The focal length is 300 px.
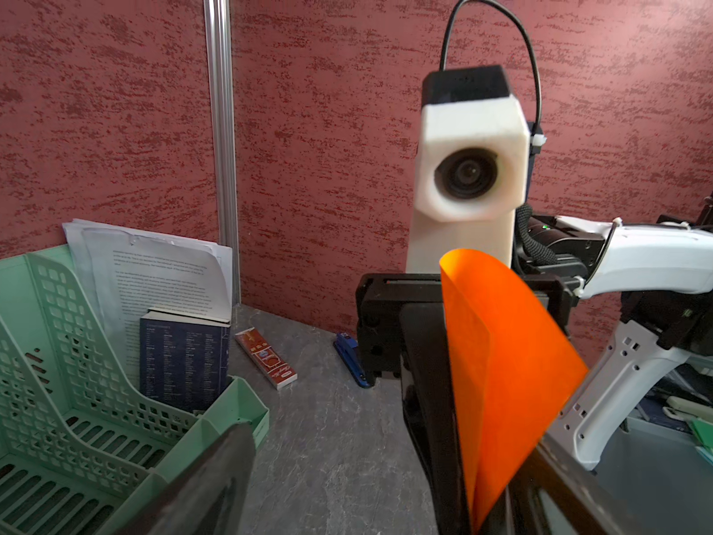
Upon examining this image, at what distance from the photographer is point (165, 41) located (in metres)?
0.57

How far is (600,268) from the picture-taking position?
23.6cm

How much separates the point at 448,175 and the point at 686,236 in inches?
12.88

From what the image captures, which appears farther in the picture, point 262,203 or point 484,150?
point 262,203

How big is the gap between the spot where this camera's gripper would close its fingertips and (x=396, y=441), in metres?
0.54

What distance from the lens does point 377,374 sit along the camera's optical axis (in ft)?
0.55

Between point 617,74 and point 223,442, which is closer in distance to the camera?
point 223,442

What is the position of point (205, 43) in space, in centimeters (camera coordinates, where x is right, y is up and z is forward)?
(-30.7, 43.1, 64.3)

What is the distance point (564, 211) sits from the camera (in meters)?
0.58

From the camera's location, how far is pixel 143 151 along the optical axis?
1.902 feet

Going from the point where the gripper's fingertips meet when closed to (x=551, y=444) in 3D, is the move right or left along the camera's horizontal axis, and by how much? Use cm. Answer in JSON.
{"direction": "right", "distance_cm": 4.4}

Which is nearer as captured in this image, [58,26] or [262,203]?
[58,26]

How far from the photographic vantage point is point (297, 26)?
0.62 m

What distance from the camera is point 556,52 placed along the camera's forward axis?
50.3cm

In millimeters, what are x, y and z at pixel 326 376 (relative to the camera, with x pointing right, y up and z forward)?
(-64, -229, 687)

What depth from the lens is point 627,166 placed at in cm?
52.5

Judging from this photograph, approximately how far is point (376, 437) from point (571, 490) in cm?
56.5

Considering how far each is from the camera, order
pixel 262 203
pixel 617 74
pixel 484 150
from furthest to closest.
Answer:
1. pixel 262 203
2. pixel 617 74
3. pixel 484 150

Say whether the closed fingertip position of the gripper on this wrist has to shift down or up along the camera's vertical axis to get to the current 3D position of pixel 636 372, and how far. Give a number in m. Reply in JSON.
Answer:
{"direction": "down", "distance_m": 0.069}

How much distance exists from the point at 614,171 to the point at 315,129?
0.61 metres

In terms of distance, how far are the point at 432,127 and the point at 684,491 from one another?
2.800 ft

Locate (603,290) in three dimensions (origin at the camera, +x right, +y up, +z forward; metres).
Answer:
(0.216, -0.018, 0.245)

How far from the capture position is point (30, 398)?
0.42m

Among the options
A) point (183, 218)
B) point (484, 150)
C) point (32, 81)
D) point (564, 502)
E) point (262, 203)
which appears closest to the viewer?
point (564, 502)

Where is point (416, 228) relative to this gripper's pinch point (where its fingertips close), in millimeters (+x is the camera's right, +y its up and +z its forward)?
(17, 65, 29)

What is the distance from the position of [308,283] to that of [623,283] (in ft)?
2.26

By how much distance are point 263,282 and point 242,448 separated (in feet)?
2.68
